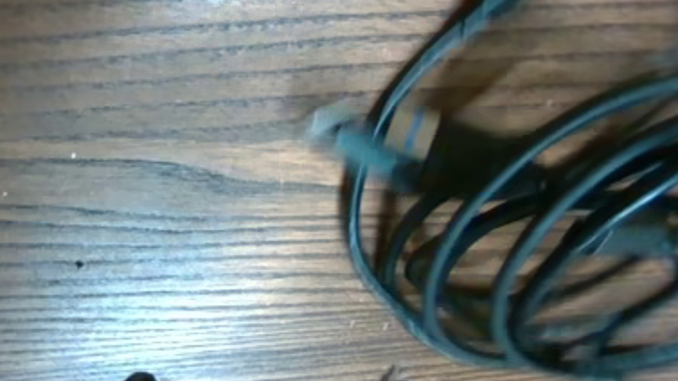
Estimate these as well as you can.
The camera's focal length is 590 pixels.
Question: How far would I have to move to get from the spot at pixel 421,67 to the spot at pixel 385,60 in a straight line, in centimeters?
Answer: 1.1

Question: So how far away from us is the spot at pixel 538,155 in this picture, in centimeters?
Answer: 18.9

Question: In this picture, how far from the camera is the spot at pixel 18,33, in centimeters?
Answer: 12.3

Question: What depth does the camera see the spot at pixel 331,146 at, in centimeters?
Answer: 16.3

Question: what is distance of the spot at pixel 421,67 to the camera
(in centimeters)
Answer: 16.1

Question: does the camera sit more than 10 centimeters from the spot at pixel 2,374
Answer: yep

